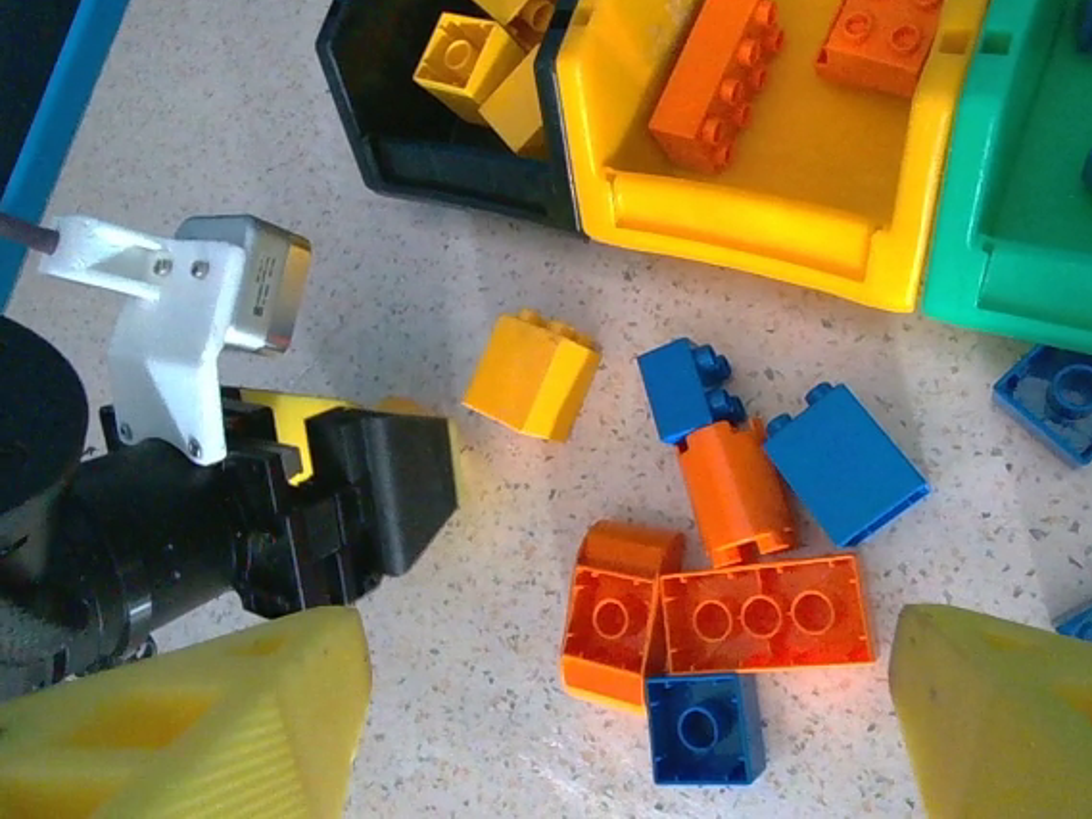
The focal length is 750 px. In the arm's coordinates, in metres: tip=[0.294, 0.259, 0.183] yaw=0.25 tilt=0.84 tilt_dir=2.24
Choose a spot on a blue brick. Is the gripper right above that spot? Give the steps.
Blue brick: pixel (833, 455)
Going straight down, the gripper lands at: (838, 609)
Offset right in the image: about 0.005 m
Offset up in the image: about 0.044 m
Image right, in the arm's axes = (cos(yaw), sin(yaw)) = (cos(0.25), sin(0.25)) = (0.969, 0.247)
Image up, in the arm's axes = (-sin(yaw), cos(yaw)) = (-0.247, 0.969)
Move = offset right * image right + offset up * image up = 0.005 * (0.969, 0.247) + 0.044 * (-0.247, 0.969) = (-0.006, 0.044) m
Goal = tip + move = (0.294, 0.259) + (-0.006, 0.044) = (0.288, 0.303) m
Length of the move = sqrt((-0.006)^2 + 0.044^2) = 0.044 m
Lined up (within 0.02 m)? 0.044 >= 0.02, so no
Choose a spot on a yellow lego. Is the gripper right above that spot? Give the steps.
Yellow lego: pixel (534, 373)
Going straight down, the gripper lands at: (838, 609)
Offset right in the image: about -0.099 m
Offset up in the image: about 0.082 m
Image right, in the arm's axes = (cos(yaw), sin(yaw)) = (cos(0.25), sin(0.25)) = (0.969, 0.247)
Image up, in the arm's axes = (-sin(yaw), cos(yaw)) = (-0.247, 0.969)
Move = offset right * image right + offset up * image up = -0.099 * (0.969, 0.247) + 0.082 * (-0.247, 0.969) = (-0.116, 0.055) m
Goal = tip + move = (0.294, 0.259) + (-0.116, 0.055) = (0.178, 0.314) m
Length of the move = sqrt((-0.116)^2 + 0.055^2) = 0.128 m
Lined up (within 0.02 m)? 0.128 >= 0.02, so no
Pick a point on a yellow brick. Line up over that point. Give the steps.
Yellow brick: pixel (471, 52)
Going straight down, the gripper lands at: (838, 609)
Offset right in the image: about -0.123 m
Offset up in the image: about 0.218 m
Image right, in the arm's axes = (cos(yaw), sin(yaw)) = (cos(0.25), sin(0.25)) = (0.969, 0.247)
Image up, in the arm's axes = (-sin(yaw), cos(yaw)) = (-0.247, 0.969)
Move = offset right * image right + offset up * image up = -0.123 * (0.969, 0.247) + 0.218 * (-0.247, 0.969) = (-0.173, 0.181) m
Goal = tip + move = (0.294, 0.259) + (-0.173, 0.181) = (0.121, 0.440) m
Length of the move = sqrt((-0.173)^2 + 0.181^2) = 0.250 m
Lined up to begin with (within 0.02 m)? 0.250 >= 0.02, so no
